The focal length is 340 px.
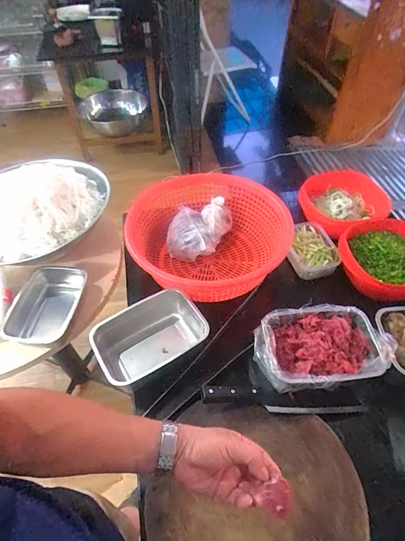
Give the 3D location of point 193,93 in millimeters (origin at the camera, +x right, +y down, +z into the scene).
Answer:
(-51, -1007, 1914)

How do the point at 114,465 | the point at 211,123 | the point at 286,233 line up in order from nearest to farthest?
the point at 114,465 < the point at 286,233 < the point at 211,123

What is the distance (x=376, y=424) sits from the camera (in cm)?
64.5

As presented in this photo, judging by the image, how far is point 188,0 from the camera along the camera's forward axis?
140.6 cm

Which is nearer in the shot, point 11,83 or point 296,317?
point 296,317

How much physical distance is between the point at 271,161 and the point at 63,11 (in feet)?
4.554

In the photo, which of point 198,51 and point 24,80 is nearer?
point 198,51

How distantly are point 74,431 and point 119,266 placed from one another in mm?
465

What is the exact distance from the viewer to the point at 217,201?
2.792ft

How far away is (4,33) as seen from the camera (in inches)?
69.43

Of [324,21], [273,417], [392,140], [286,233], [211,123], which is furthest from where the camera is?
[211,123]

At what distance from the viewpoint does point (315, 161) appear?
2.244 m

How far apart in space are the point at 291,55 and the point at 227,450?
2.586 metres

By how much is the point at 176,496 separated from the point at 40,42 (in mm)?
2131

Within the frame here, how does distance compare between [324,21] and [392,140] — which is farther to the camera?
[392,140]

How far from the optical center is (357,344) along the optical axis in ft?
2.138

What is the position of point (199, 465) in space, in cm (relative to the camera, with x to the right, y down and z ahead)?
(-0.4, 24.2, 41.9)

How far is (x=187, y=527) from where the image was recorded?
0.495m

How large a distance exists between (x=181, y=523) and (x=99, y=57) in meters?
2.036

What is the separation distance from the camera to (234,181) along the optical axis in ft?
2.986

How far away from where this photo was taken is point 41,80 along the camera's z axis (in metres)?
2.003

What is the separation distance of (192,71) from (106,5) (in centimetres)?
49.9

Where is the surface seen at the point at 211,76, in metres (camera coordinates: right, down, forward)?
(0.056, -1.206, 2.096)
